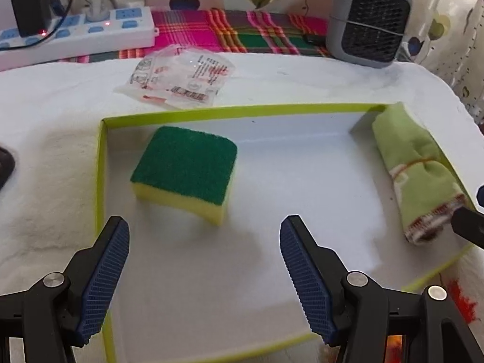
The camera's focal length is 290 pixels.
### First claim: the yellow foam sponge block seen at <184, 168> is not nearer the camera than the plastic wrapper seen at <175, 76>. Second claim: the plastic wrapper seen at <175, 76> is not nearer the camera than the yellow foam sponge block seen at <184, 168>. Which is mistaken, the second claim or the first claim?
the first claim

### Suppose a sound pulse were emitted from the camera. Which would it hit later, the plastic wrapper seen at <175, 76> or the yellow foam sponge block seen at <184, 168>?
the plastic wrapper

### Which way should the gripper drift, left or right, to steer clear of the light green cloth seen at <426, 187>?
left

